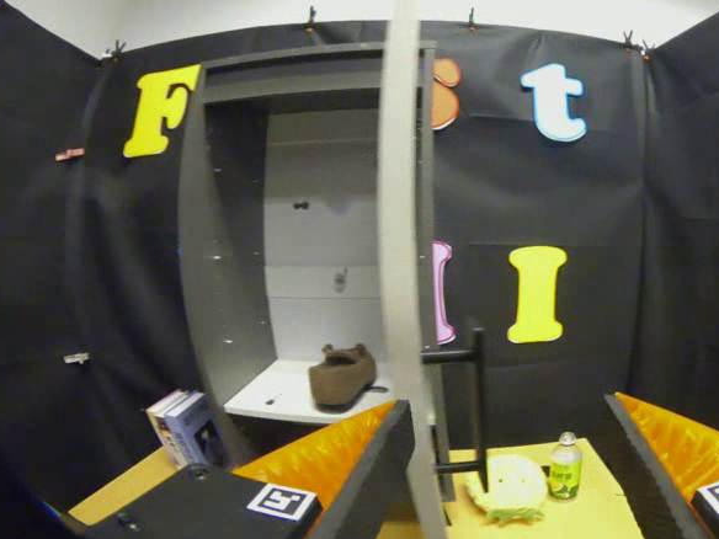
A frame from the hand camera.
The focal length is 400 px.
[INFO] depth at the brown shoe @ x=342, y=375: 64.3 cm
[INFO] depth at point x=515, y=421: 104.6 cm
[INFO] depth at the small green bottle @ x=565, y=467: 60.1 cm
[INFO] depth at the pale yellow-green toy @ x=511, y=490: 61.2 cm
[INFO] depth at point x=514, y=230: 98.3 cm
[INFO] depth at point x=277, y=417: 61.1 cm
